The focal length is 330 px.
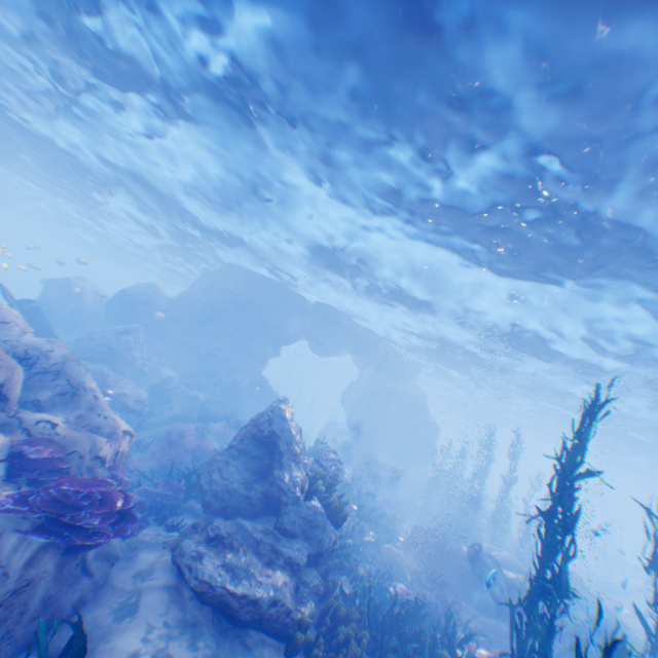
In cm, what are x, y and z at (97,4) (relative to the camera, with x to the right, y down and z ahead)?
(-650, -909, 922)

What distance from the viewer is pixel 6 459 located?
621 centimetres

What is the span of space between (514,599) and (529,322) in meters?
11.8

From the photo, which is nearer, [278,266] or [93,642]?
[93,642]

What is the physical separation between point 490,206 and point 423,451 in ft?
85.1

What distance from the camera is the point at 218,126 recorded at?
39.5 ft

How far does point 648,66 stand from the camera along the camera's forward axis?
19.3 ft

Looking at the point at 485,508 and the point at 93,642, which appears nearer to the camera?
the point at 93,642

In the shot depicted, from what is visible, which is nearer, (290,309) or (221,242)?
(221,242)

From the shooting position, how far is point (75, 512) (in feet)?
17.7

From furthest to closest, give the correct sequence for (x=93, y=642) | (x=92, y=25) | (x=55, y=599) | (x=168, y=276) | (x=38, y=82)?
(x=168, y=276) > (x=38, y=82) > (x=92, y=25) > (x=55, y=599) > (x=93, y=642)

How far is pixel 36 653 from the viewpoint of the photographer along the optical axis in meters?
4.77

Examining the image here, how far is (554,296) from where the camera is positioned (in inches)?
537

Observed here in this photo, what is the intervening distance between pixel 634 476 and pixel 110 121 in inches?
2744

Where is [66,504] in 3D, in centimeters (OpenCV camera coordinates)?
(-441, 294, 552)

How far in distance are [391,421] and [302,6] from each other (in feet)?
97.8

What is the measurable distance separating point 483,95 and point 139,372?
2119 cm

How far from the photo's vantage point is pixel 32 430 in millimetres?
7039

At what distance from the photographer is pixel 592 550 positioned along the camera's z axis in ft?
116

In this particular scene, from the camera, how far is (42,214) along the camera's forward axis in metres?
39.5

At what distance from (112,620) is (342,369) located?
60.8 meters

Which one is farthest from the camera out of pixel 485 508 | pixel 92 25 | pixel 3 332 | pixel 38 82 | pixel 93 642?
pixel 485 508

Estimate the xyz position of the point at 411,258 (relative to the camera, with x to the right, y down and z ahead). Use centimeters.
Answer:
(385, -328, 1531)
